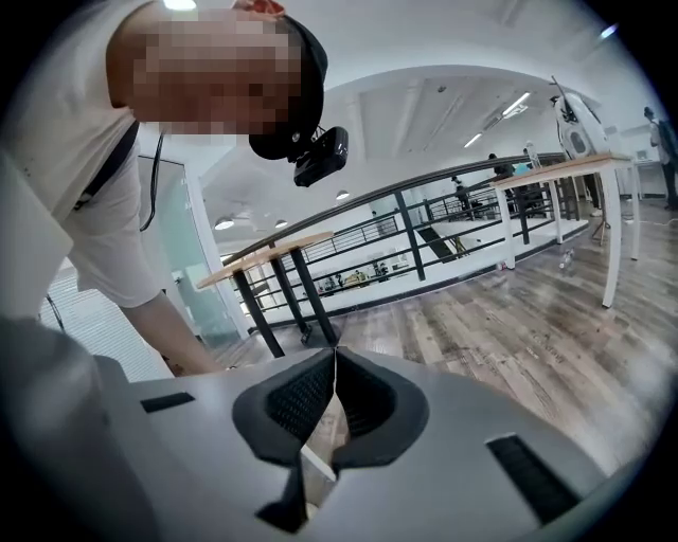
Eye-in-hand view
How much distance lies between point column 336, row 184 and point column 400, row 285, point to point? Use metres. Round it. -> 5.6 metres
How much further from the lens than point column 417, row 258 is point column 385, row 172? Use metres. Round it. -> 4.2 metres
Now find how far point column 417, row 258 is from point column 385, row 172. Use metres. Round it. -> 5.7 metres
